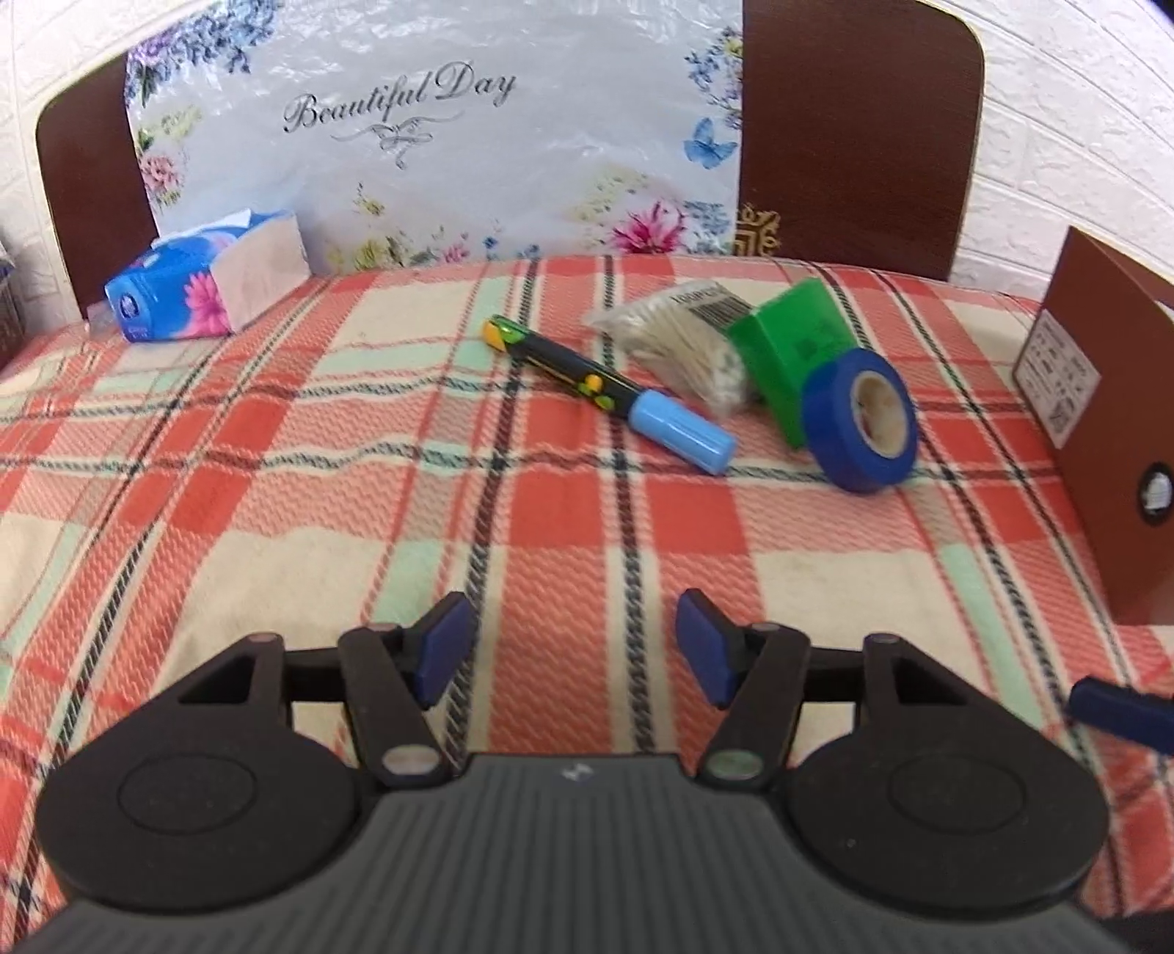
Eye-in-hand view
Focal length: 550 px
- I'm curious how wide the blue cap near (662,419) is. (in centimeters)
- 1.7 cm
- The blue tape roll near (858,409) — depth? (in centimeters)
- 19.5 cm
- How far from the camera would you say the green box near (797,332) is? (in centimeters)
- 21.2 cm
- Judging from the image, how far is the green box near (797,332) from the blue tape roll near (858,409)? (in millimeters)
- 42 mm
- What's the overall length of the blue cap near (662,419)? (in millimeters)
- 44 mm
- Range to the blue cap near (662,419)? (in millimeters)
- 213 mm
